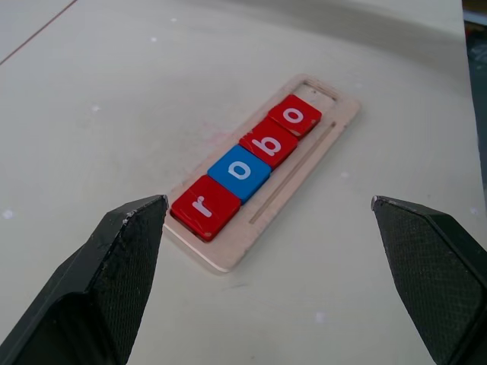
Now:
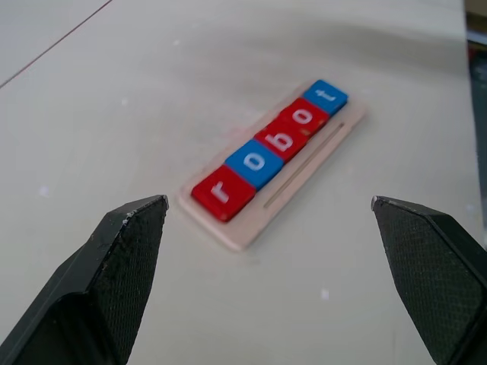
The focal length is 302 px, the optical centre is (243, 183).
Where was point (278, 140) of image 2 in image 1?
[266, 144]
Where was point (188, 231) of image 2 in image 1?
[168, 253]
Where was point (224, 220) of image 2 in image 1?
[207, 239]
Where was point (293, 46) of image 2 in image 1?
[279, 37]
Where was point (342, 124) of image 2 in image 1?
[335, 123]
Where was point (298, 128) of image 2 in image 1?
[288, 129]
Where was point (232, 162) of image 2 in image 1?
[215, 172]
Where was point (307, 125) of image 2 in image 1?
[297, 125]
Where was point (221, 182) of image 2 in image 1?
[202, 196]
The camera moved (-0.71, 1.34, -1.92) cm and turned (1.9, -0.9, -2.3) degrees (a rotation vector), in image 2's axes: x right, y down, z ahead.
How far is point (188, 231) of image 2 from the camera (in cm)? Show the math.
Match in image 1: (168, 253)
Lens distortion: small
Corrected for the turn = (168, 253) rotated by (-1.9, 0.9, 2.3) degrees = (169, 260)
Disparity in y = 260 - 231 = 29 px
Pixels from centre = 260 - 183 = 77 px
Depth = (focal length * move down - pixels from centre * move ahead) / disparity = (302 * 1.34 - 77 * (-1.92)) / 29 = (404.68 - (-147.84)) / 29 = 552.52 / 29 = 19.1 cm
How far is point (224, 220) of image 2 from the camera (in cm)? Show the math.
Match in image 1: (207, 239)
Lens distortion: small
Corrected for the turn = (207, 239) rotated by (-1.9, 0.9, 2.3) degrees = (209, 248)
Disparity in y = 248 - 220 = 28 px
Pixels from centre = 248 - 183 = 65 px
Depth = (focal length * move down - pixels from centre * move ahead) / disparity = (302 * 1.34 - 65 * (-1.92)) / 28 = (404.68 - (-124.8)) / 28 = 529.48 / 28 = 18.9 cm
